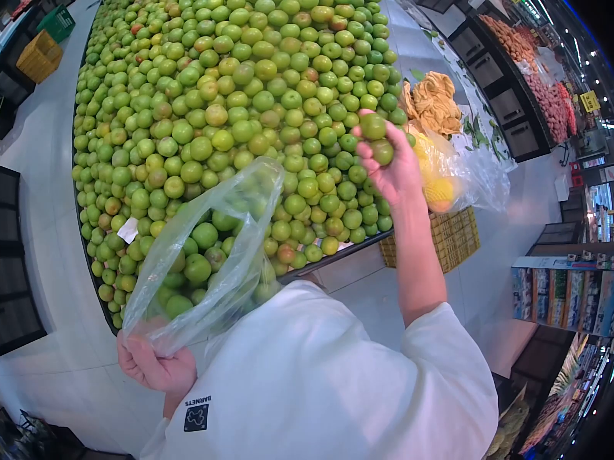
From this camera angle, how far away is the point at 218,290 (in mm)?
219

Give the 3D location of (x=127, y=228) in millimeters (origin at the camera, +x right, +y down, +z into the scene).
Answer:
(-351, -4, 365)

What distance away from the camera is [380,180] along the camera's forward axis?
0.34 meters

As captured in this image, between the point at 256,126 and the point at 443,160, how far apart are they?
0.36 m

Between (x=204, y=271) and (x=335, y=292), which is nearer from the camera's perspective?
(x=204, y=271)

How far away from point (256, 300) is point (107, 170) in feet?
1.27

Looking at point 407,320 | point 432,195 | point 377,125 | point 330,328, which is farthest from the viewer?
point 432,195

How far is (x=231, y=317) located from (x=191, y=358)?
0.11 metres

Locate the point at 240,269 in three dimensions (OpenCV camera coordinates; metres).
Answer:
(-0.070, 0.041, 0.237)

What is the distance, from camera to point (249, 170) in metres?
0.26

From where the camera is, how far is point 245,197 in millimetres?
389

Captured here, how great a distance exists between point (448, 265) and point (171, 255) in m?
1.17

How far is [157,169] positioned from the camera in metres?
0.34

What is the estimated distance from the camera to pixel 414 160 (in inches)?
11.74

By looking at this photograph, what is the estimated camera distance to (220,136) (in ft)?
1.14

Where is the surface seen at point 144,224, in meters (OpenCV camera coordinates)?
(-0.306, -0.012, 0.370)

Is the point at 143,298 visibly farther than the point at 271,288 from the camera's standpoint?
No

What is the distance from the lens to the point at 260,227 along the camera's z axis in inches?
10.74

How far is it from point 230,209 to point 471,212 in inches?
51.55

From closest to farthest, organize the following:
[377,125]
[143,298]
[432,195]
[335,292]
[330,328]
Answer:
[143,298] → [377,125] → [330,328] → [432,195] → [335,292]

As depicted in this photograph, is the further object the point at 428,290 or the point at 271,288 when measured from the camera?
the point at 271,288

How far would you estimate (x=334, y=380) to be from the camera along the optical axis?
0.657 ft

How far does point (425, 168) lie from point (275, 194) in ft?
1.34
